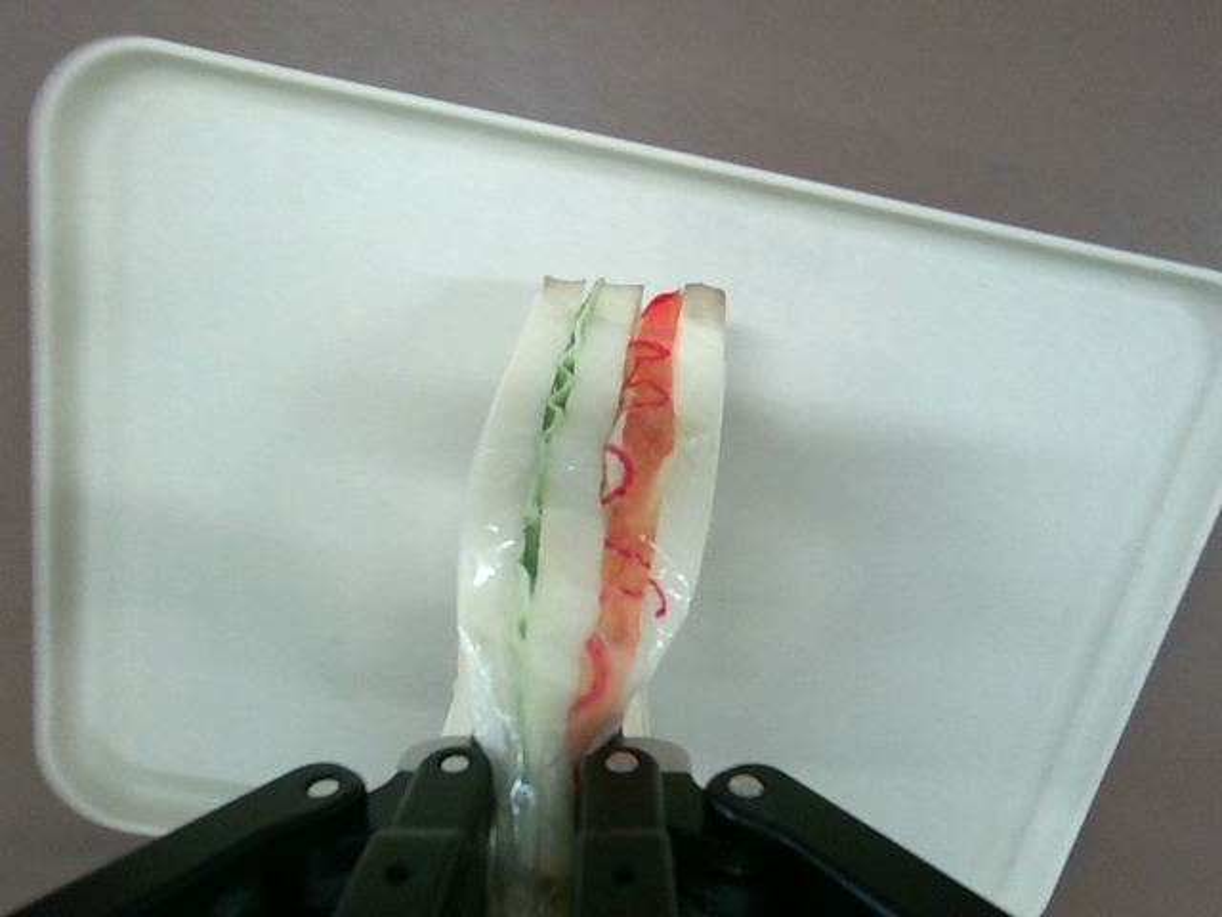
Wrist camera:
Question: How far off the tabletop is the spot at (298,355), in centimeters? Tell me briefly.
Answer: It's 0.0 centimeters up.

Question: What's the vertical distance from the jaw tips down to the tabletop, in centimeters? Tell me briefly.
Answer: The drop is 9.4 centimeters.

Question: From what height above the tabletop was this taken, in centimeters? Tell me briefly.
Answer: It's 23.8 centimeters up.

